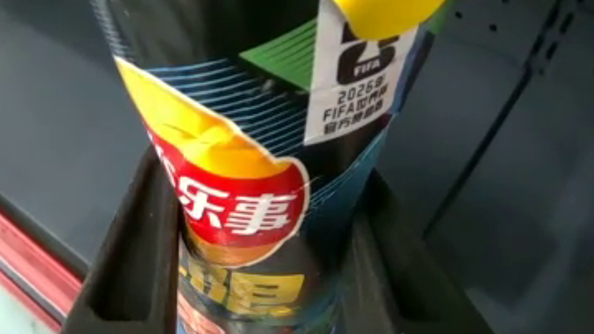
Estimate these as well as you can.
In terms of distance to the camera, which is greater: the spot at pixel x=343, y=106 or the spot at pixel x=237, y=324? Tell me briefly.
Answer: Farther: the spot at pixel x=237, y=324
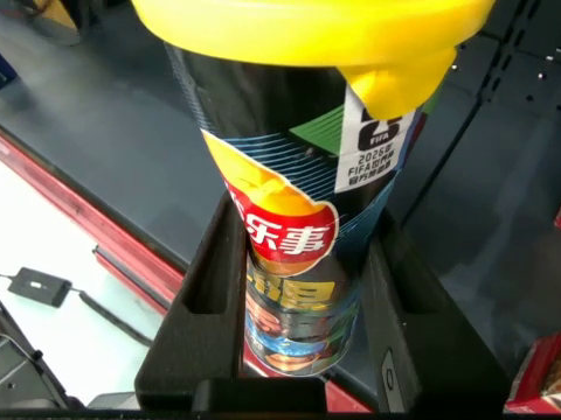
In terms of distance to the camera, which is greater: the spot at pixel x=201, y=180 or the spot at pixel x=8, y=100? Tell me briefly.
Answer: Farther: the spot at pixel x=8, y=100
